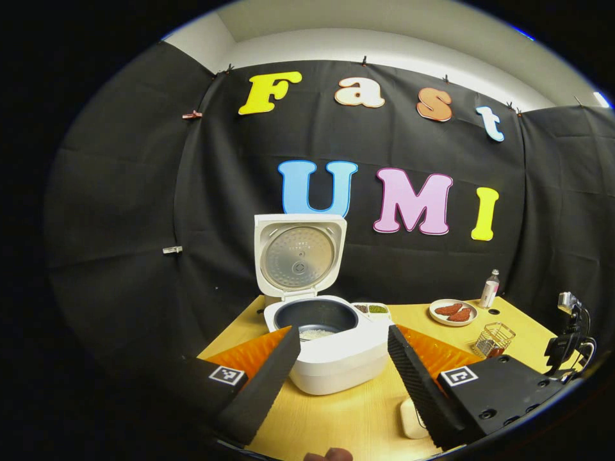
(1) Could you check which is nearer to the camera, point (312, 285) or point (360, 243)?
Options: point (312, 285) | point (360, 243)
Solution: point (312, 285)
(2) Are the camera and point (489, 253) separated by more than 34 cm?
Options: No | Yes
Solution: Yes
(3) depth from camera for point (243, 97)
Options: 78 cm | 48 cm
Solution: 78 cm
(4) How far off is point (346, 163) from whoever took this picture?
Options: 77 cm | 41 cm | 276 cm | 146 cm
Solution: 77 cm
(5) Point (219, 305) from point (238, 107), distance?
Options: 15 cm | 29 cm | 57 cm | 112 cm
Solution: 112 cm
(6) how far point (360, 243) from point (346, 163)
Options: 38 cm | 74 cm
Solution: 38 cm
